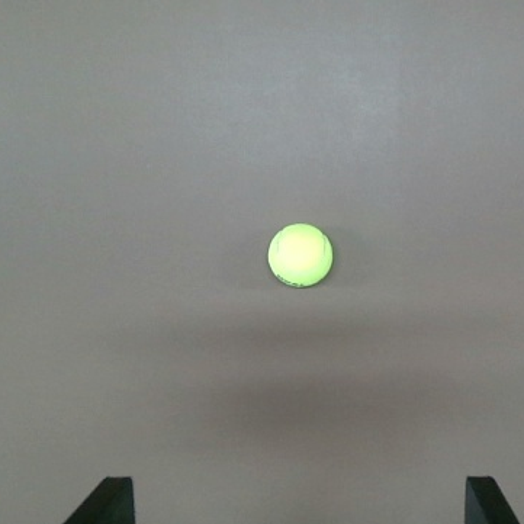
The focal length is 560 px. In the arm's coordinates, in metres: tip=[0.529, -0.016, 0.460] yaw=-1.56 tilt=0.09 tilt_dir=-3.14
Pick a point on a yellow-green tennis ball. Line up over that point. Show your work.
Yellow-green tennis ball: pixel (301, 248)
Spot straight below the gripper: (326, 260)
Offset right in the image ≈ -0.025 m
Offset up in the image ≈ 0.012 m
Image right, in the arm's axes = (cos(yaw), sin(yaw)) = (cos(-1.56), sin(-1.56)) = (0.011, -1.000)
Image up, in the arm's axes = (-sin(yaw), cos(yaw)) = (1.000, 0.011)
Move = offset right * image right + offset up * image up = -0.025 * (0.011, -1.000) + 0.012 * (1.000, 0.011) = (0.012, 0.025) m
Goal = tip + move = (0.529, -0.016) + (0.012, 0.025) = (0.541, 0.009) m
Length of the move = sqrt(0.012^2 + 0.025^2) = 0.028 m
Lined up to begin with (within 0.02 m)? 0.028 >= 0.02, so no
